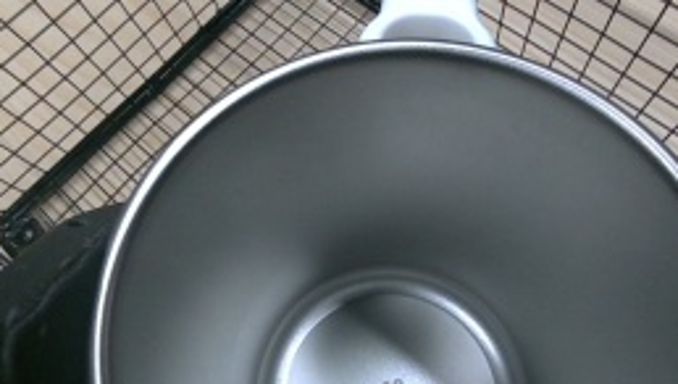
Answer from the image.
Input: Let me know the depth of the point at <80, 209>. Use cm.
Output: The depth of the point at <80, 209> is 26.0 centimeters.
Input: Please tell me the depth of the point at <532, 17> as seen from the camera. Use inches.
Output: From the lens, the point at <532, 17> is about 10.3 inches away.
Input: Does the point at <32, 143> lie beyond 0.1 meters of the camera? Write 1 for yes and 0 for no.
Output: 1
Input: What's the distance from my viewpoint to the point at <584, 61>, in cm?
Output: From the lens, the point at <584, 61> is about 26.1 centimeters away.
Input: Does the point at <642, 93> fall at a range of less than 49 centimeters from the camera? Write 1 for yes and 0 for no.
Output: 1
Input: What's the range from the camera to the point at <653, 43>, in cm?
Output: The estimated depth of the point at <653, 43> from the camera is 25.8 centimeters.
